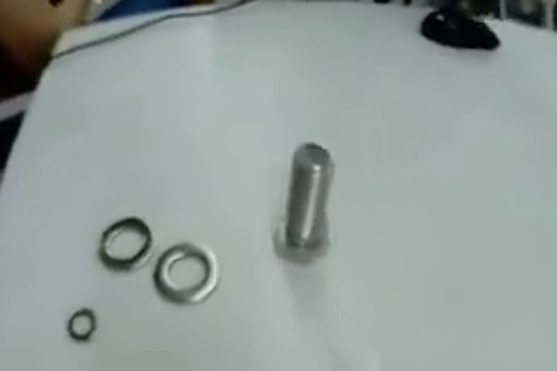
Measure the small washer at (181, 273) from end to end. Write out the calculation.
Physical span ≈ 3.4 cm
Edge pixels: (155, 273), (217, 273)
Apparent span = 217 - 155 = 62 px
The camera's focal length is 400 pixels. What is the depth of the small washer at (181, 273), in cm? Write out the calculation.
Depth = focal length × physical span / apparent span = 400 × 3.4 / 62 = 21.9 cm
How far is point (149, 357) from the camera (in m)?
0.183
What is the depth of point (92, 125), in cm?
27.7
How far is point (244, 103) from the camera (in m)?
0.300
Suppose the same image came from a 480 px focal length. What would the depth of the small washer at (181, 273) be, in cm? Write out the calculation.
Depth = focal length × physical span / apparent span = 480 × 3.4 / 62 = 26.3 cm
